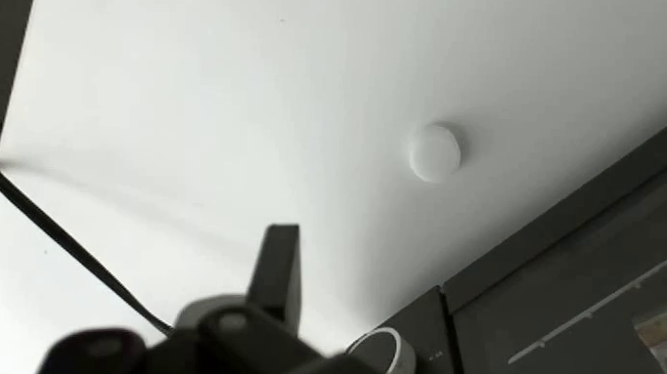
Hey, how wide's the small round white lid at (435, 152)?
2.9 cm

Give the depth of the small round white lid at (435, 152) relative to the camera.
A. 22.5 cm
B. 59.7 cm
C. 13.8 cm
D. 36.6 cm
D

